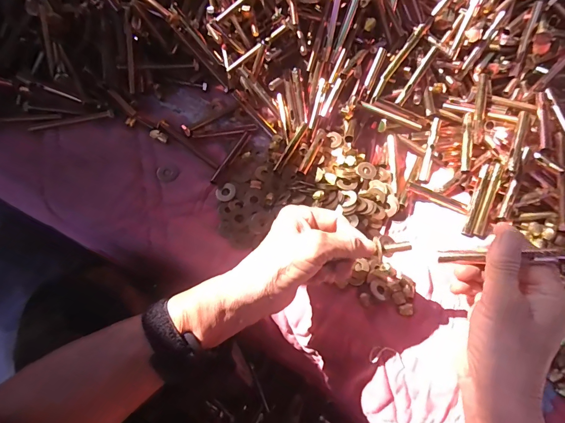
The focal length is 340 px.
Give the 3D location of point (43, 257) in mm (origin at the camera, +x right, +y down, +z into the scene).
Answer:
(-417, 80, 589)

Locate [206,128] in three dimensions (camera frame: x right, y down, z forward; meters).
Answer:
(-0.101, -0.110, 0.447)

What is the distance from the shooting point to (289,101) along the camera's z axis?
449mm

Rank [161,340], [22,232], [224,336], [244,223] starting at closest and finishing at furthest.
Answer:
[161,340], [224,336], [244,223], [22,232]

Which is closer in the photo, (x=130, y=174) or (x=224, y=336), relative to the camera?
(x=224, y=336)

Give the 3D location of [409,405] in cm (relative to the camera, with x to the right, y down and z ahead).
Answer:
(12.9, 19.7, 34.1)

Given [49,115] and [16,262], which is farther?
[16,262]

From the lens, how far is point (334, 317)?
1.152ft

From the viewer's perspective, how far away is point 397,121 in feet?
1.468

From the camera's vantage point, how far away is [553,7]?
1.305 ft

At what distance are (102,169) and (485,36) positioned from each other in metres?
0.502

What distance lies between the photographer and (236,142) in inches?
17.33

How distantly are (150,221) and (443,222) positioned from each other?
1.134ft

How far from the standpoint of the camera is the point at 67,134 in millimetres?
419

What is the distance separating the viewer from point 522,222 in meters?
0.398

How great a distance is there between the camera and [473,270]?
28.0 cm

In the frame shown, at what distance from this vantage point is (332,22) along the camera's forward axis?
417mm

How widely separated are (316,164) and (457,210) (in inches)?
7.09

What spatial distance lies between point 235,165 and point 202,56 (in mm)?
170

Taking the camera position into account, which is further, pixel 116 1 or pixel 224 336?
pixel 116 1

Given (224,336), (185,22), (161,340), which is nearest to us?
(161,340)

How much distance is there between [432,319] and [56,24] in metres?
0.563

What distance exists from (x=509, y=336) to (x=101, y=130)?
0.463m
